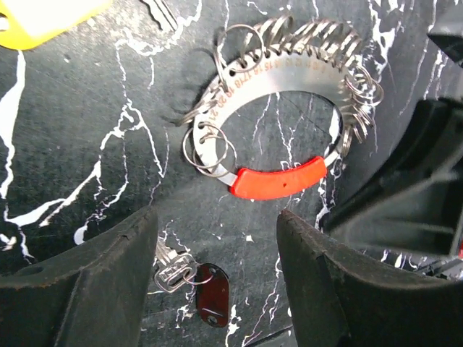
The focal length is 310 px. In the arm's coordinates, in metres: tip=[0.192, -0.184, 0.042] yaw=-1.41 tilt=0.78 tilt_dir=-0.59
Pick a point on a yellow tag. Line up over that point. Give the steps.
Yellow tag: at (20, 23)
Where the gripper would land: (187, 195)
Offset right in the picture ≈ -0.065 m
Offset up in the picture ≈ 0.080 m
Picture right, in the arm's axes = (cos(yaw), sin(yaw)) = (cos(-1.41), sin(-1.41)) = (0.160, -0.987)
Picture up, in the arm's axes = (-sin(yaw), cos(yaw)) = (0.987, 0.160)
Move = offset right · picture right + offset up · picture up = -0.065 · (0.160, -0.987) + 0.080 · (0.987, 0.160) = (0.069, 0.077) m
Goal = tip + move = (0.192, -0.184) + (0.069, 0.077) = (0.261, -0.107) m
Distance to move = √(0.069² + 0.077²) = 0.103 m
Already lined up (within 0.02 m)? 0.103 ≥ 0.02, so no
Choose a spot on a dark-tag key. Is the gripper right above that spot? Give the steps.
Dark-tag key: at (212, 277)
Where the gripper would land: (187, 195)
Offset right in the picture ≈ 0.009 m
Offset up in the picture ≈ -0.052 m
Picture right, in the arm's axes = (cos(yaw), sin(yaw)) = (cos(-1.41), sin(-1.41)) = (0.160, -0.987)
Picture up, in the arm's axes = (-sin(yaw), cos(yaw)) = (0.987, 0.160)
Move = offset right · picture right + offset up · picture up = 0.009 · (0.160, -0.987) + (-0.052) · (0.987, 0.160) = (-0.050, -0.017) m
Goal = tip + move = (0.192, -0.184) + (-0.050, -0.017) = (0.142, -0.201) m
Distance to move = √((-0.050)² + (-0.017)²) = 0.053 m
Lined up (within 0.02 m)? 0.053 ≥ 0.02, so no
